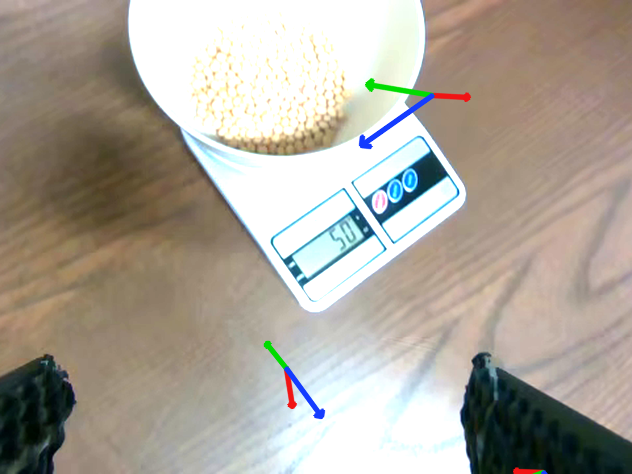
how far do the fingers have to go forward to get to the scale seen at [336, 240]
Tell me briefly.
7.9 inches.
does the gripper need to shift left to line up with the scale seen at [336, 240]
no
